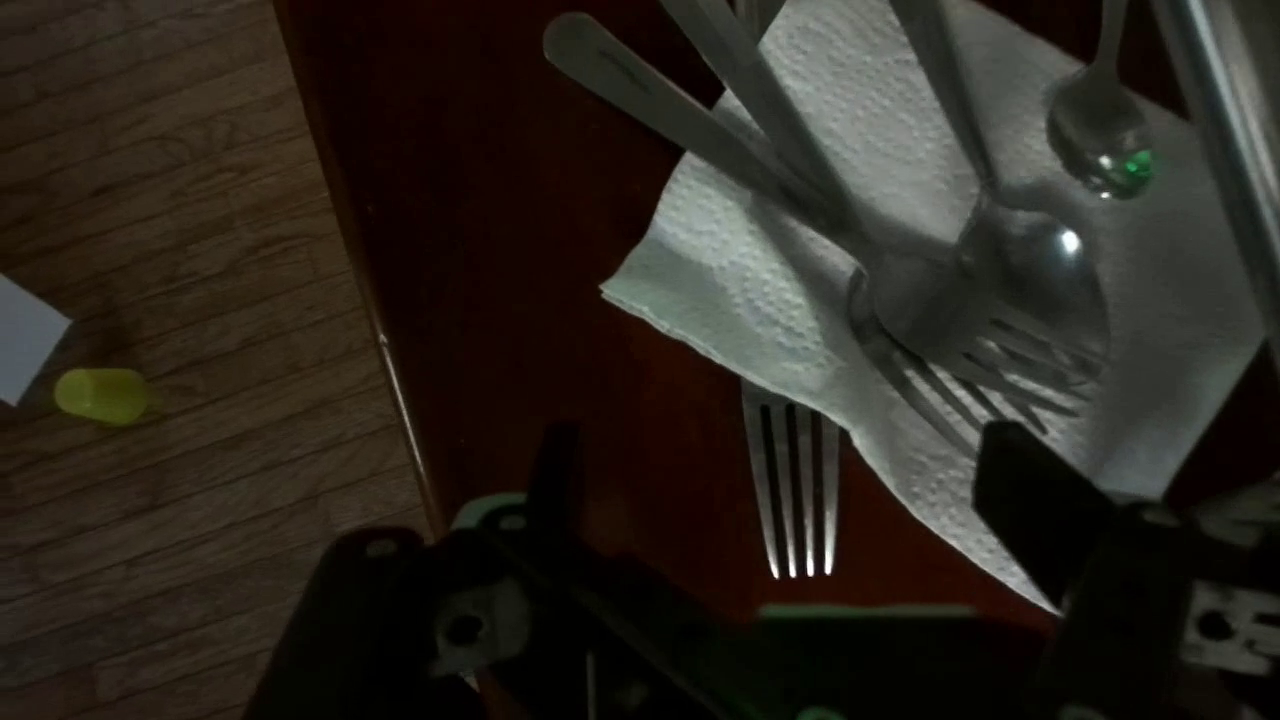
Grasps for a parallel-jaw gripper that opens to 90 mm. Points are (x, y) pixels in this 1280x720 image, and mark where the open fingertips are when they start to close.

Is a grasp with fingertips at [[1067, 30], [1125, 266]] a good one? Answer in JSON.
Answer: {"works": false, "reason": "slips"}

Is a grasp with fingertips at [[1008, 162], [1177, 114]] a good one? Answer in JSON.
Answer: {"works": true}

